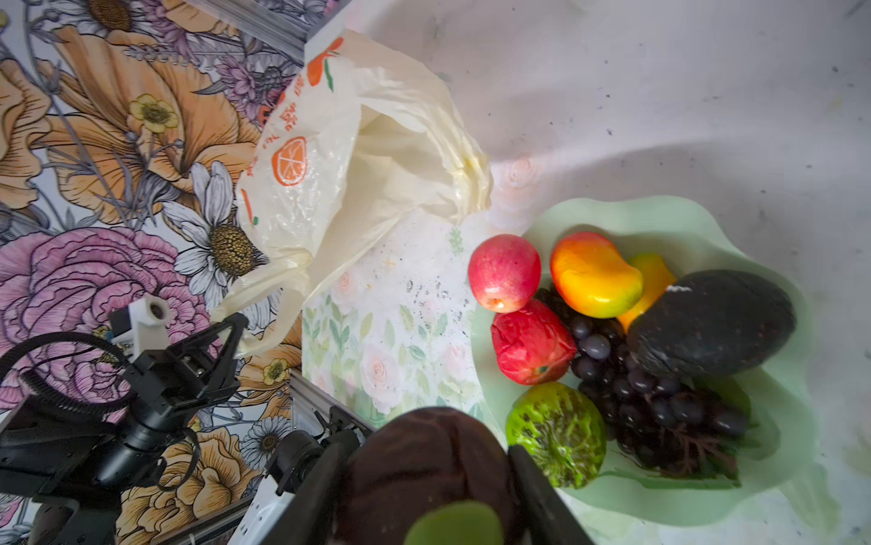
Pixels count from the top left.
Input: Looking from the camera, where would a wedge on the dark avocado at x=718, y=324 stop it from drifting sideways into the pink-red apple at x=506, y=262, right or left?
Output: Left
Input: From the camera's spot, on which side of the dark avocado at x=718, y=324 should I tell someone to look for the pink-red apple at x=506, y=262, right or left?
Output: Left
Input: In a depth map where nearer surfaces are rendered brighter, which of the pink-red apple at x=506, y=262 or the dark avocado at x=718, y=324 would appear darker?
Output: The pink-red apple
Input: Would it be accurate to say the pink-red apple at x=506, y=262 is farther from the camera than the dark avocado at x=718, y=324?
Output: Yes
